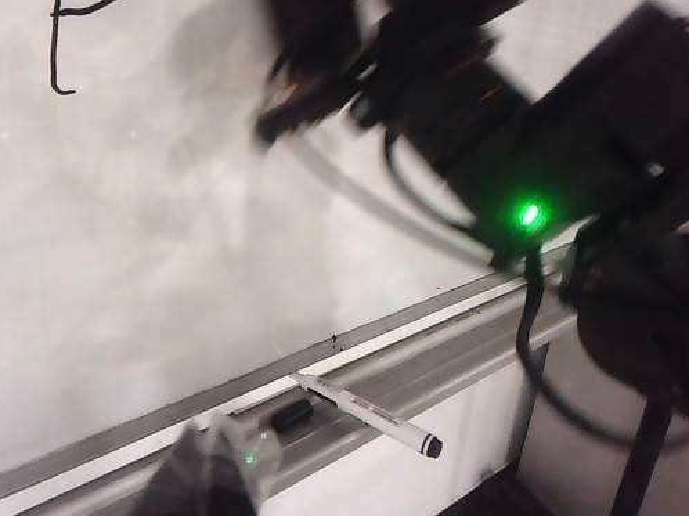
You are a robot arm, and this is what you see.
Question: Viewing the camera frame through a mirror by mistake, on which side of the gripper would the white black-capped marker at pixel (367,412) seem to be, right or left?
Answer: left

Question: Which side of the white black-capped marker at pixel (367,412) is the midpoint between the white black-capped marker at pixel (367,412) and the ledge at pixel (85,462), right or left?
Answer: left

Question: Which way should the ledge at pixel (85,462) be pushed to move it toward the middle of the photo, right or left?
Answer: right

